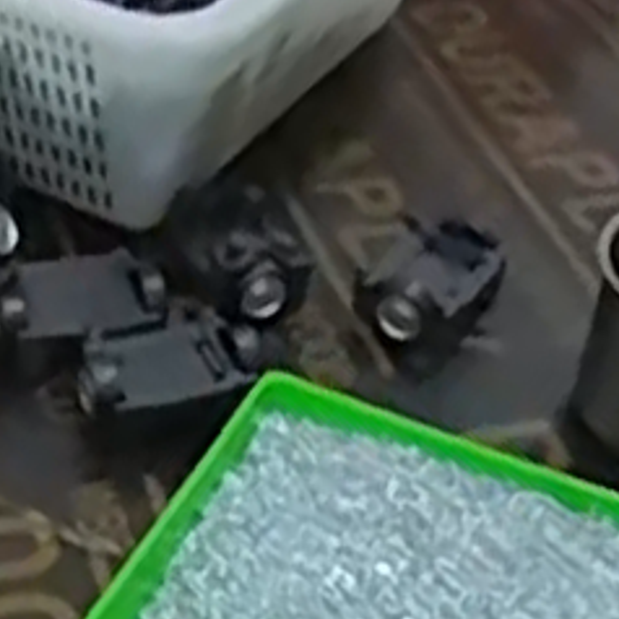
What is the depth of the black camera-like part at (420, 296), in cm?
62.4
